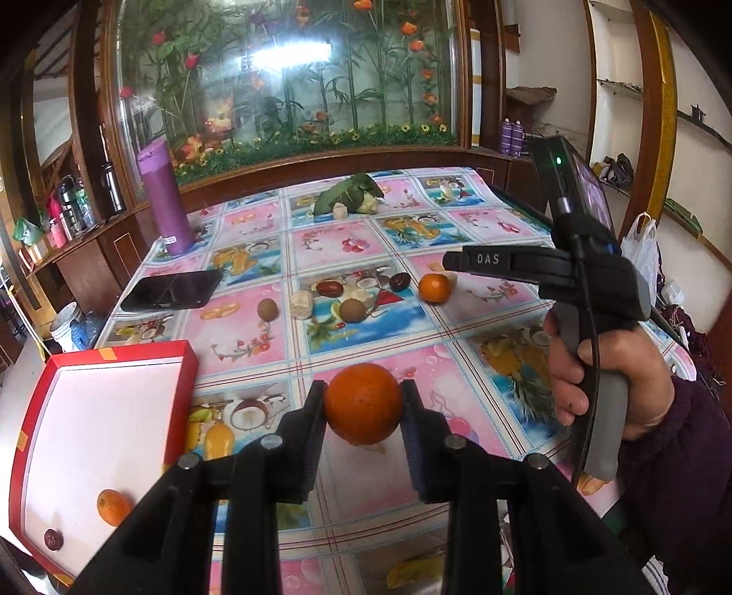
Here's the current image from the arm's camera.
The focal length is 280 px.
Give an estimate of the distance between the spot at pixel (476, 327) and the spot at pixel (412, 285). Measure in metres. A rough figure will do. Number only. 0.09
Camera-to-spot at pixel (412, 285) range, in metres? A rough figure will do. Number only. 0.33
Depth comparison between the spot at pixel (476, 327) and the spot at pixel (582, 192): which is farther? spot at pixel (476, 327)
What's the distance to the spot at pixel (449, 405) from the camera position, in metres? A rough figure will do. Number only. 0.21
